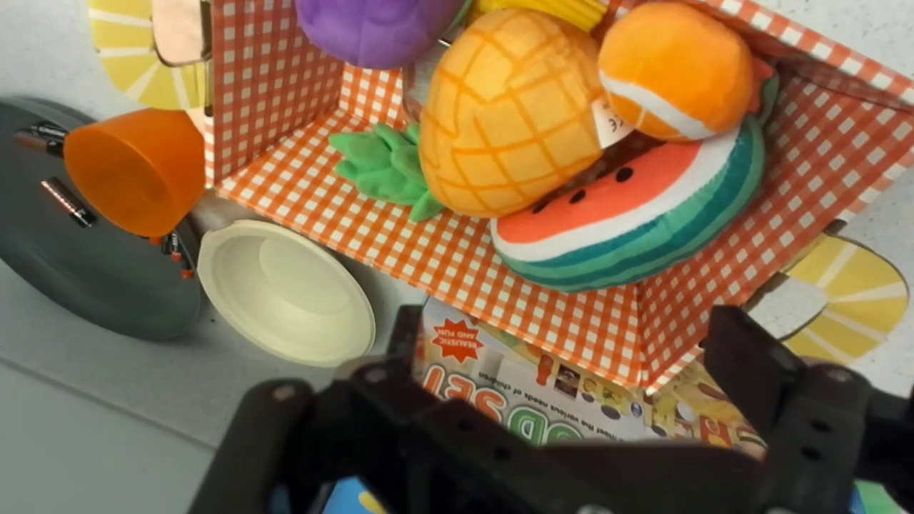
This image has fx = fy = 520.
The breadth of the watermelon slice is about 1.9 inches.
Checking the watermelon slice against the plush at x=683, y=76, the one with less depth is the plush.
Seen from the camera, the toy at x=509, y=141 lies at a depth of 8.2 inches.
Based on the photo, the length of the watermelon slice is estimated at 4.5 inches.
